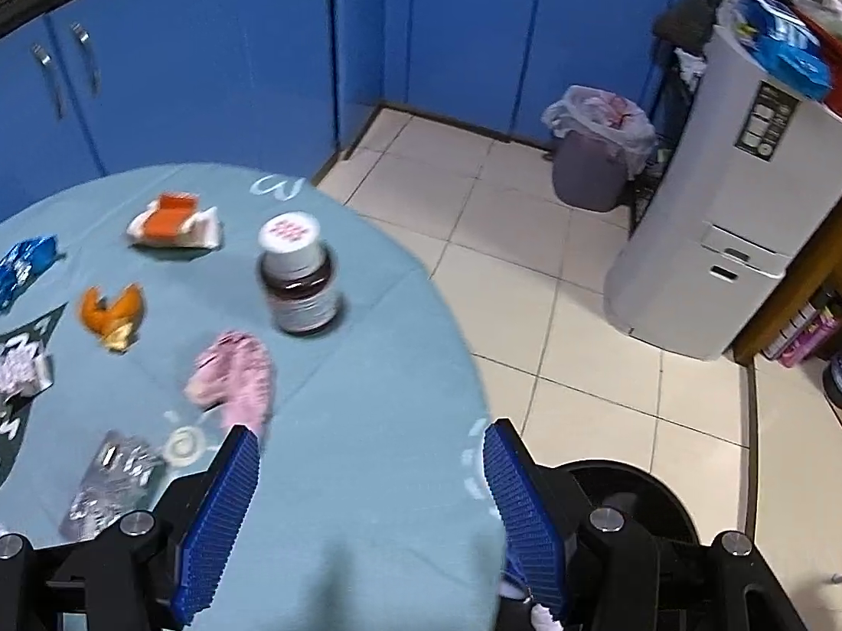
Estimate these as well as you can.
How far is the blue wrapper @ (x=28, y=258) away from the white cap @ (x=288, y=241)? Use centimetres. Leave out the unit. 24.4
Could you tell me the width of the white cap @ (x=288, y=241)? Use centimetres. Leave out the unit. 3.0
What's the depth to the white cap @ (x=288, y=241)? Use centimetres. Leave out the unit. 23.8
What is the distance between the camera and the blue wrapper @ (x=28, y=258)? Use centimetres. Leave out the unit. 30.6
